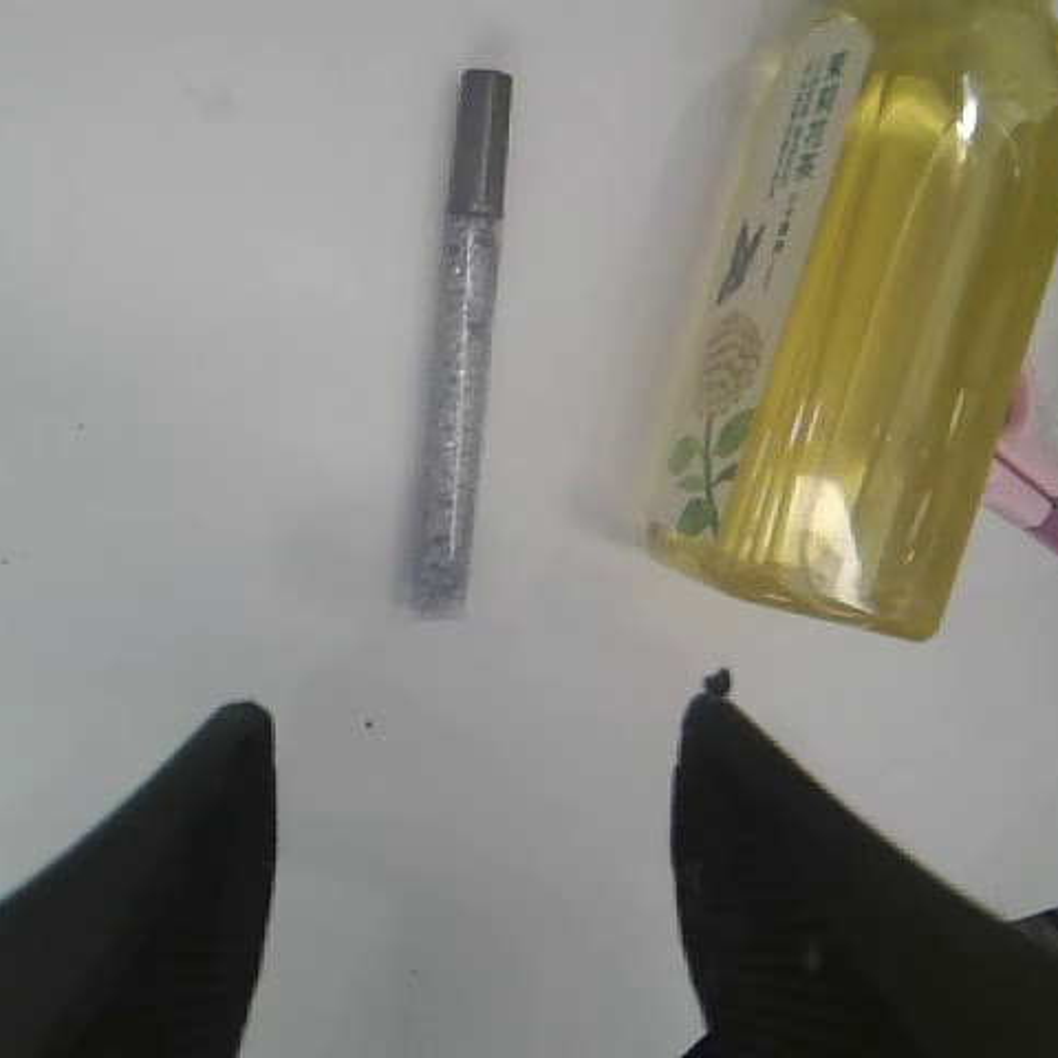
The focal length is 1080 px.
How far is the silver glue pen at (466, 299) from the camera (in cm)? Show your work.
Actual span ≈ 12.8 cm
Endpoints: (437, 617), (488, 70)
Span in pixels = √((488 − 437)² + (617 − 70)²) = 549 px
Depth = focal length × actual span / span in pixels = 1080 × 12.8 / 549 = 25.2 cm
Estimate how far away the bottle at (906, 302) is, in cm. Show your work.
Actual span ≈ 6.9 cm
Endpoints: (721, 245), (1029, 340)
Span in pixels = √((1029 − 721)² + (340 − 245)²) = 322 px
Depth = focal length × actual span / span in pixels = 1080 × 6.9 / 322 = 23.1 cm
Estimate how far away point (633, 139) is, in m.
0.266
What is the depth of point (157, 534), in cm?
25.5
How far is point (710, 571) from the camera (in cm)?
23.9
